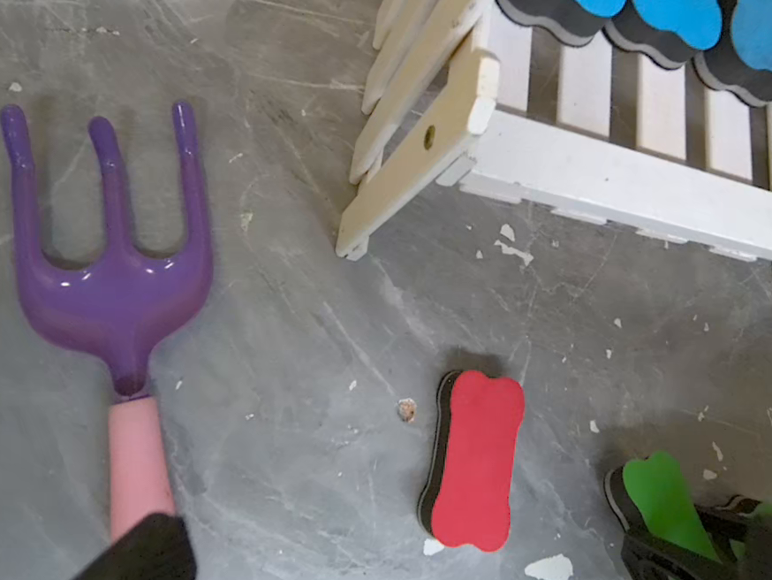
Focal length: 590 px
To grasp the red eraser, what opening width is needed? Measured across, the red eraser comes to 0.037 m.
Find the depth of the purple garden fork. The purple garden fork sits 0.241 m from the camera.
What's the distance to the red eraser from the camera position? The estimated depth of the red eraser from the camera is 0.262 m.
